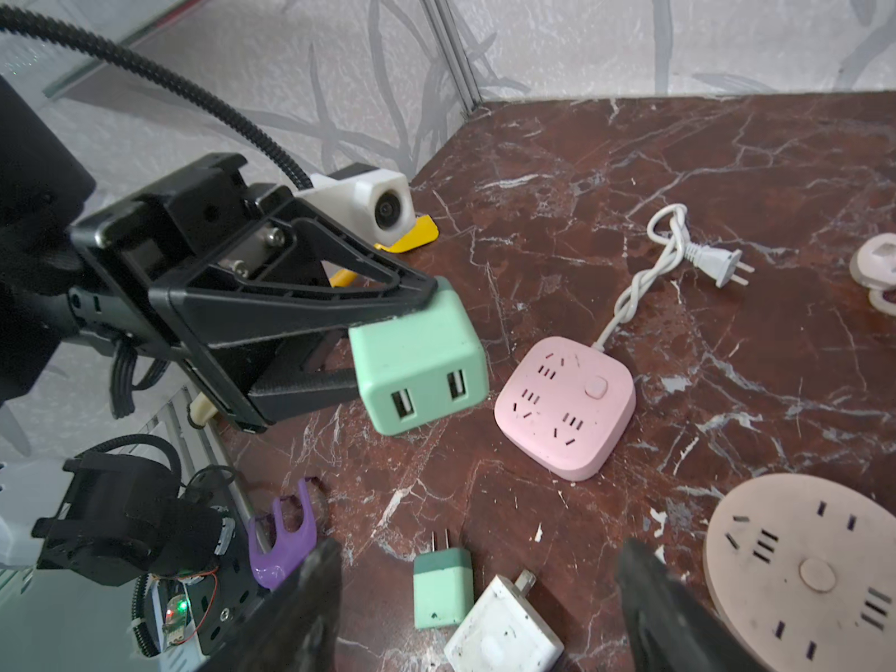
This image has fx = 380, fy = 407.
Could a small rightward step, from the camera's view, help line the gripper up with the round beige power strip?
yes
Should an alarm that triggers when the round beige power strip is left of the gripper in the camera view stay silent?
yes
